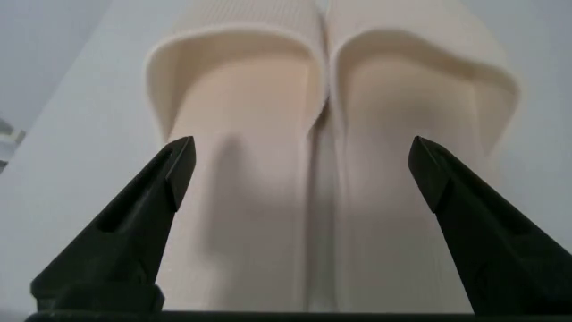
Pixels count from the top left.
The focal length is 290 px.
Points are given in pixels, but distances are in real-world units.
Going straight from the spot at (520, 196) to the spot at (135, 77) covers ten inches.
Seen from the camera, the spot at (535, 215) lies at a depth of six inches.
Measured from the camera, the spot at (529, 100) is seven inches away.
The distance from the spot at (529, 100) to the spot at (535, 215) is three inches.
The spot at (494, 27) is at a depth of eight inches.
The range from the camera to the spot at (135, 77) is eight inches.
